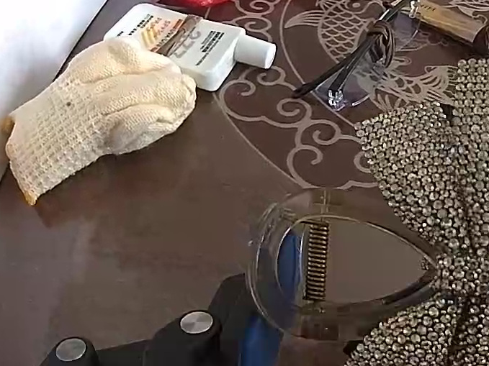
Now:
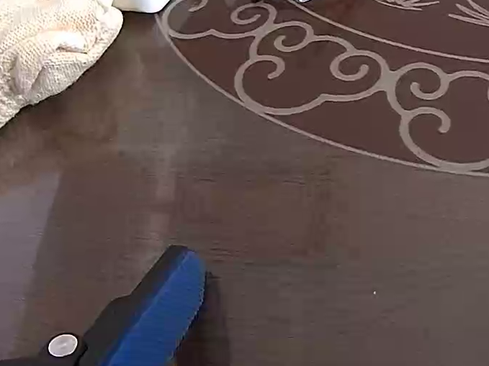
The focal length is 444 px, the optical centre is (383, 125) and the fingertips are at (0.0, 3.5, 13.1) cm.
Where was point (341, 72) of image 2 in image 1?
[361, 165]
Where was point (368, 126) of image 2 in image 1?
[380, 204]
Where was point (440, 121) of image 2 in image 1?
[425, 204]
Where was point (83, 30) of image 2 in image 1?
[173, 107]
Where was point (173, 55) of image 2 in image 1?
[233, 131]
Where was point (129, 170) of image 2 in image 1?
[207, 217]
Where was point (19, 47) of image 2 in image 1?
[123, 114]
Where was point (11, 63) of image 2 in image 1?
[114, 125]
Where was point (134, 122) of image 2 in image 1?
[202, 179]
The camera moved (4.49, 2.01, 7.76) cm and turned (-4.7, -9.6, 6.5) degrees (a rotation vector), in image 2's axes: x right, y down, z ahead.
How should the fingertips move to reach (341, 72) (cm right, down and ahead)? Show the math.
Same point in image 1: (361, 165)
Lens distortion: small
Without the rotation = (361, 165) rotated by (4.7, 9.6, -6.5) degrees = (438, 127)
Shift in x = 438 - 341 = 97 px
Pixels from centre = 438 - 383 = 55 px
Depth = (focal length * move right - pixels from centre * move ahead) / shift = (444 * 4.49 - 55 * 7.76) / 97 = (1993.56 - 426.8) / 97 = 1566.76 / 97 = 16.2 cm
Right of the camera = (x - centre x) * depth / focal length = (341 - 383) * 16.2 / 444 = -1.5 cm
Down from the camera = (y - centre y) * depth / focal length = (72 - 125) * 16.2 / 444 = -1.9 cm
Offset = (right, down, depth) - fingertips = (-1.5, -1.9, 16.2) - (0.0, 3.5, 13.1) = (-1.5, -5.4, 3.1) cm
Between the fingers? no
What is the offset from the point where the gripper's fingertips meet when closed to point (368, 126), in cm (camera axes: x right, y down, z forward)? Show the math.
Same point in image 1: (380, 204)
Lens distortion: small
Without the rotation = (380, 204) rotated by (4.7, 9.6, -6.5) degrees = (462, 163)
Shift in x = 462 - 368 = 94 px
Pixels from centre = 462 - 383 = 79 px
Depth = (focal length * move right - pixels from centre * move ahead) / shift = (444 * 4.49 - 79 * 7.76) / 94 = (1993.56 - 613.04) / 94 = 1380.52 / 94 = 14.7 cm
Right of the camera = (x - centre x) * depth / focal length = (368 - 383) * 14.7 / 444 = -0.5 cm
Down from the camera = (y - centre y) * depth / focal length = (126 - 125) * 14.7 / 444 = 0.0 cm
Offset = (right, down, depth) - fingertips = (-0.5, 0.0, 14.7) - (0.0, 3.5, 13.1) = (-0.5, -3.5, 1.6) cm
Between the fingers? no
